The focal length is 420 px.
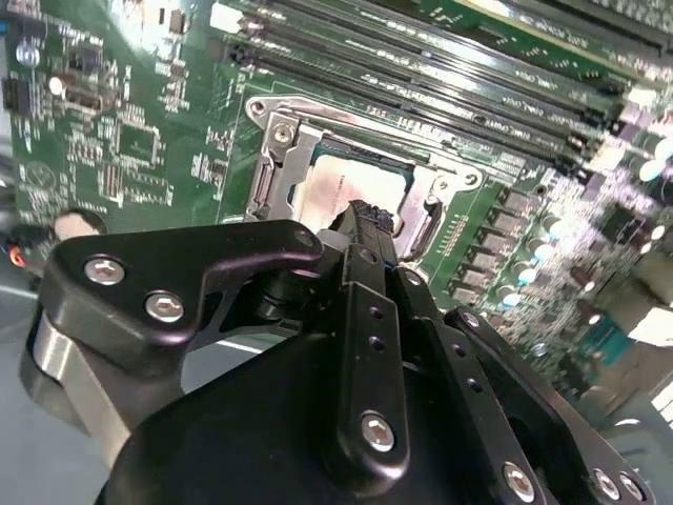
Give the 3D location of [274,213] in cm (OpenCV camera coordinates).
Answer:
(-2.6, -1.6, 18.2)

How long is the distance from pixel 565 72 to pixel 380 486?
15.5 centimetres

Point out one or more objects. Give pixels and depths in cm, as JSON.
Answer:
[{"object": "cpu", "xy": [353, 188], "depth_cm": 17.5}]

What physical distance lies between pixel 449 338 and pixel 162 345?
0.06m

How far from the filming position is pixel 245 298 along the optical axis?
108 mm

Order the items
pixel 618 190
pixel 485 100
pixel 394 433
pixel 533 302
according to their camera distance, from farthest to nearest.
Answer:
pixel 533 302, pixel 618 190, pixel 485 100, pixel 394 433

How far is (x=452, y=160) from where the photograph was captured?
175 millimetres

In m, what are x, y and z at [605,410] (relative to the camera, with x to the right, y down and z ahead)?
(0.140, 0.083, 0.213)

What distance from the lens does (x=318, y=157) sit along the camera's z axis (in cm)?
16.9

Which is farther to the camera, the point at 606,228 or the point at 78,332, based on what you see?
the point at 606,228

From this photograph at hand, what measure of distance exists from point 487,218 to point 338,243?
90mm

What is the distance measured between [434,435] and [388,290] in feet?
0.17

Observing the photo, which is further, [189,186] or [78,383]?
[189,186]

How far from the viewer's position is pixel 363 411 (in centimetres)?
6.4

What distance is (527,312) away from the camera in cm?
21.7

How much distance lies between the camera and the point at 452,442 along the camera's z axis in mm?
75

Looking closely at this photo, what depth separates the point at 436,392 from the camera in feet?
0.28

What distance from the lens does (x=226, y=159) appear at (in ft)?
0.58
